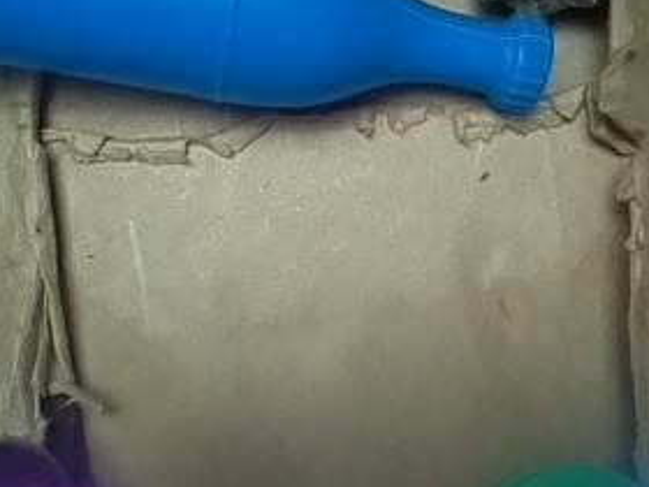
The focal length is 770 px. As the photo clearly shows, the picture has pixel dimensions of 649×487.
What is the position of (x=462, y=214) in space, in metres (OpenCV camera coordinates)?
(0.026, -0.005, 0.145)

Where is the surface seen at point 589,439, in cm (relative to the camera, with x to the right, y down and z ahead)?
(5.1, 3.8, 14.5)

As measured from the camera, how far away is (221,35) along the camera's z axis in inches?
4.68

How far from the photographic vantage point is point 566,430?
0.14m

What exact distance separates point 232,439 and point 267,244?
0.122 ft

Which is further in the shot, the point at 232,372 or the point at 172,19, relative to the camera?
the point at 232,372

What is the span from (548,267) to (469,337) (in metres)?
0.02

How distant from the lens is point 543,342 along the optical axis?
5.71 inches

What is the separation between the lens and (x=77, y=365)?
145mm

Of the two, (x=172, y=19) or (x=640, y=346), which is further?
(x=640, y=346)

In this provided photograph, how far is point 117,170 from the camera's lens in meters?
0.14

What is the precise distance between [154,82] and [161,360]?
0.05 m

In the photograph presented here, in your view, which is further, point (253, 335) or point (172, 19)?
point (253, 335)

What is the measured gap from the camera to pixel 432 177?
145 mm

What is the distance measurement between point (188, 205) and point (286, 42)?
40mm

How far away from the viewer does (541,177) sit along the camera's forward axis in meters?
0.14

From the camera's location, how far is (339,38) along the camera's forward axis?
123mm

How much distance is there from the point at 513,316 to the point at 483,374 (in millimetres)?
12

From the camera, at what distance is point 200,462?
0.14 meters

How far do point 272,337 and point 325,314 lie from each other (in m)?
0.01

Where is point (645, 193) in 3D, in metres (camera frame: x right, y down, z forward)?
(0.061, -0.009, 0.143)
